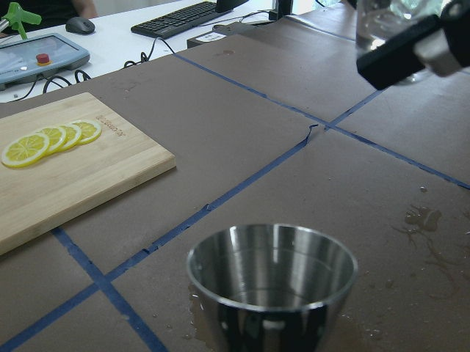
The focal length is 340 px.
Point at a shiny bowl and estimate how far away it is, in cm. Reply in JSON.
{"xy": [272, 279], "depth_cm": 16.0}
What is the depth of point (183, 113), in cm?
55.2
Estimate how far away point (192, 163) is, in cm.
45.3
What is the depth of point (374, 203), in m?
0.40
